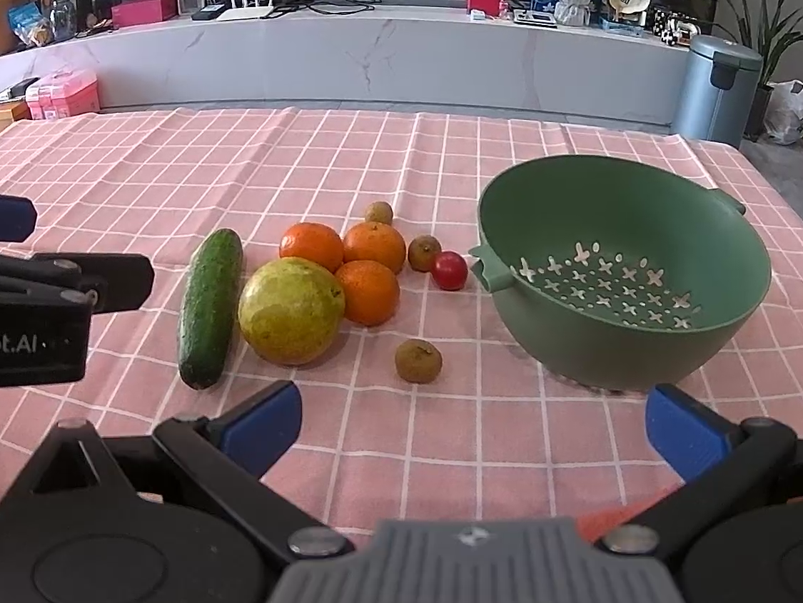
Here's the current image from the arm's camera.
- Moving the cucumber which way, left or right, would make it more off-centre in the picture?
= left
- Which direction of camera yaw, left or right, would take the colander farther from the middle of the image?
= left
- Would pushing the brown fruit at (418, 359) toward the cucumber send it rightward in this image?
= no
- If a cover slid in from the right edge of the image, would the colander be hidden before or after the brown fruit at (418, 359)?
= before
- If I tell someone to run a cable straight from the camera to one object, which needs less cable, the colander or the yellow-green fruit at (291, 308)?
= the yellow-green fruit
